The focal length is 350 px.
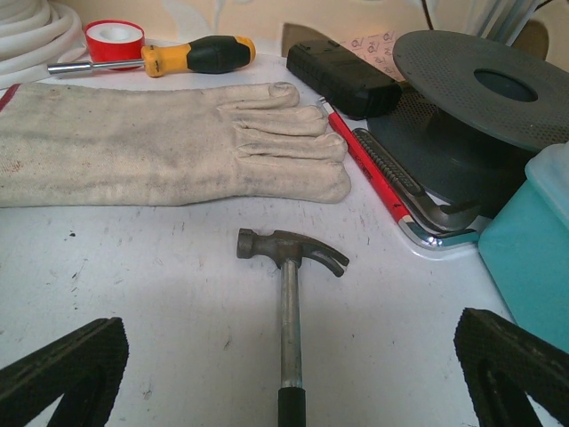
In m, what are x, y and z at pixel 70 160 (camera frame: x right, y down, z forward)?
(-0.130, -0.032, 0.211)

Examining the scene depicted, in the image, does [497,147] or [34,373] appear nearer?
[34,373]

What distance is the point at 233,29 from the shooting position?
1.316 feet

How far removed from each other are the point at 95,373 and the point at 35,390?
0.020 metres

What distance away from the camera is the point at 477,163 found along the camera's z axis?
306mm

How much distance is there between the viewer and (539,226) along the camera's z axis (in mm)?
189

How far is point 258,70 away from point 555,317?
322 mm

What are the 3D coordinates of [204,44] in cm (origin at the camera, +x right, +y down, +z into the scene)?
(-7.3, -15.6, 32.1)

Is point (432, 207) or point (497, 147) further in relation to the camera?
point (497, 147)

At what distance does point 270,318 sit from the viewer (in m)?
0.183

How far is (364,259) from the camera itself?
22.1 centimetres

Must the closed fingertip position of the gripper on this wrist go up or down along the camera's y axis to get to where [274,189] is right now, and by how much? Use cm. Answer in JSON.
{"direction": "up", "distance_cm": 4.8}

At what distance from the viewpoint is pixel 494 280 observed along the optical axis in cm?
22.2

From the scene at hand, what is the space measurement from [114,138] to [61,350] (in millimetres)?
186

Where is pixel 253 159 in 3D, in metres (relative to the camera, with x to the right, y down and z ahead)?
(-0.019, -0.035, 0.231)

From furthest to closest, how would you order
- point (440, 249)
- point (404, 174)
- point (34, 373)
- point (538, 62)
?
point (538, 62) → point (404, 174) → point (440, 249) → point (34, 373)

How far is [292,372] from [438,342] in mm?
90

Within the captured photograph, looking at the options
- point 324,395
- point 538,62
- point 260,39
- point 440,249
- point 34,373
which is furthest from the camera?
point 260,39

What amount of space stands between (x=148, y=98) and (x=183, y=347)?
0.661ft

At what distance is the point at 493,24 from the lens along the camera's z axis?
1.398 feet

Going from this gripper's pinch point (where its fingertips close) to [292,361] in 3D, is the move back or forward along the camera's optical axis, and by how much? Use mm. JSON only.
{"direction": "forward", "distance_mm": 63}

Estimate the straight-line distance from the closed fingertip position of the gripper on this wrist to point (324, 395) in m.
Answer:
0.088

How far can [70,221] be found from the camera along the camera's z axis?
0.201m

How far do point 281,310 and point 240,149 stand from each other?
0.356 ft

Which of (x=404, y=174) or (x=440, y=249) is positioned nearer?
(x=440, y=249)

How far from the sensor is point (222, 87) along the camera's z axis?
0.298m

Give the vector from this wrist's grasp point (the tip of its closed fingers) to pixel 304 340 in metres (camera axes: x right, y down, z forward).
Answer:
(0.011, 0.033, 0.083)
